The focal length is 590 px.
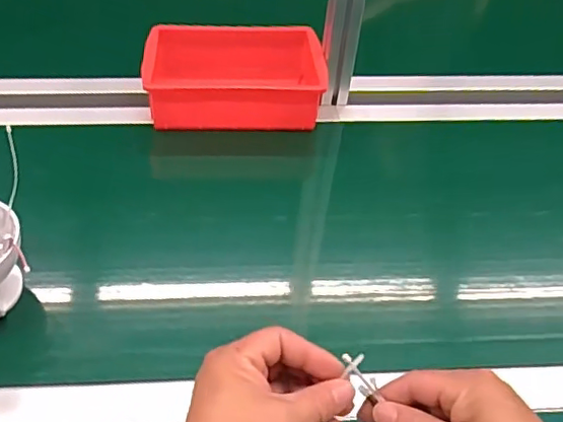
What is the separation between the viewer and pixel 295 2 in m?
1.27

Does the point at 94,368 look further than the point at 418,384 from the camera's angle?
Yes

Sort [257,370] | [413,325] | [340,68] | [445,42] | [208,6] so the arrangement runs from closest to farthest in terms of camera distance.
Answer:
[257,370]
[413,325]
[340,68]
[208,6]
[445,42]

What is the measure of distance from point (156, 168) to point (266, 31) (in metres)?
0.26

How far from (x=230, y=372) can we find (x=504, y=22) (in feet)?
5.98

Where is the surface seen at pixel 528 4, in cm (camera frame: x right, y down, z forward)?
(74.7, -62.7, 183.2)

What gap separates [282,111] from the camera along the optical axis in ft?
2.61

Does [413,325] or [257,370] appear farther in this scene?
[413,325]

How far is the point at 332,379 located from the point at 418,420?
0.187 feet

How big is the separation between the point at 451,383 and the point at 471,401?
0.02 meters

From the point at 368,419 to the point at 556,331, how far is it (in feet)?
0.93

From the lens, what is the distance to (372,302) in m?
0.60

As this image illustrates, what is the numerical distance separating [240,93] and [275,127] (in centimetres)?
6.8

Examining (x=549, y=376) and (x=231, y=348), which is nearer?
(x=231, y=348)

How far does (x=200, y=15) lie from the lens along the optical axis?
1253mm

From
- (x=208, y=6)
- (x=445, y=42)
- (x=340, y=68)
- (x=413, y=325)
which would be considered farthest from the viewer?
(x=445, y=42)

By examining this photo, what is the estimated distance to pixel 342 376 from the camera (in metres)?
0.38

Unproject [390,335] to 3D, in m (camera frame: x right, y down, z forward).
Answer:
(0.103, 0.118, 0.564)

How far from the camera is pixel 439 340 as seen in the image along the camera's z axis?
57.2cm

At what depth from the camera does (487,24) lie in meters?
1.89

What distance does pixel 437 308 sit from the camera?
588mm

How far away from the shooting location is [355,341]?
1.827 feet

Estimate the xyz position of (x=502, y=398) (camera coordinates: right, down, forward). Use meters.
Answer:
(0.129, 0.109, 0.351)
